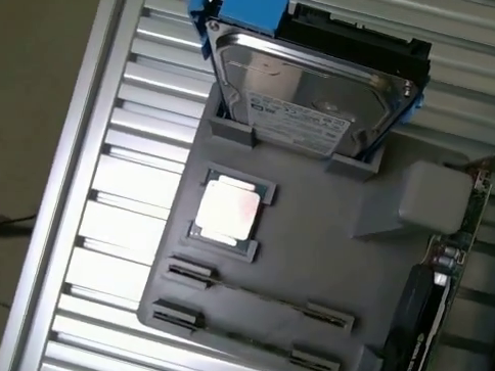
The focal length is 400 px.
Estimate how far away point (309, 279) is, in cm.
31.7
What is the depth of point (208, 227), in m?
0.306
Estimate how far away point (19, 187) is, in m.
1.218
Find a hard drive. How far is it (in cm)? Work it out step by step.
Pixel: (320, 85)
Edges: (202, 40), (409, 115)
Apparent size = sqrt((409 - 202)^2 + (115 - 40)^2) = 220 px
Real size: about 10.8 cm
Depth = focal length * real size / apparent size = 400 * 10.8 / 220 = 19.6 cm
